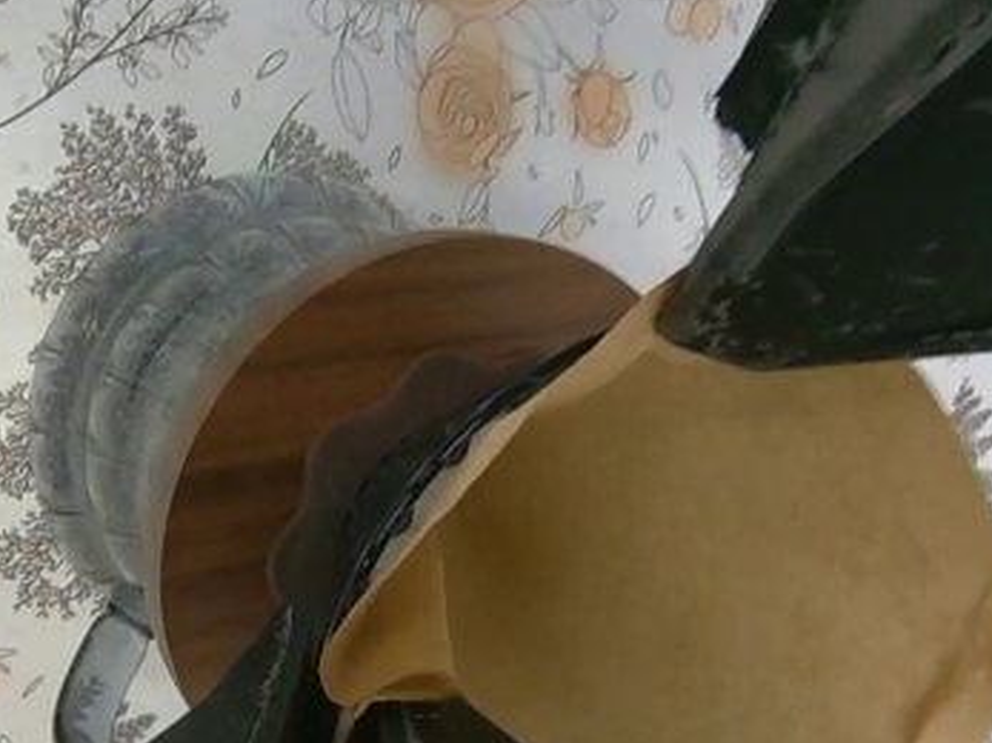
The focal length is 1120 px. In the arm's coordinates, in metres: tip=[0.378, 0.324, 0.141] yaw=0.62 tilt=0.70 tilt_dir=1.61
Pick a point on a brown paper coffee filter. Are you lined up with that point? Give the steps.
Brown paper coffee filter: at (721, 587)
Spot straight below the gripper: (285, 597)
Error right in the image: about 0.047 m
Error up in the image: about 0.007 m
Image right, in the arm's axes = (cos(yaw), sin(yaw)) = (cos(0.62), sin(0.62)) = (0.814, 0.581)
Image up, in the arm's axes = (-sin(yaw), cos(yaw)) = (-0.581, 0.814)
Move = error right * image right + error up * image up = 0.047 * (0.814, 0.581) + 0.007 * (-0.581, 0.814) = (0.034, 0.033) m
Target = tip + move = (0.378, 0.324) + (0.034, 0.033) = (0.412, 0.357) m
Distance to move = sqrt(0.034^2 + 0.033^2) = 0.047 m
Lined up (within 0.02 m)? 0.047 >= 0.02, so no
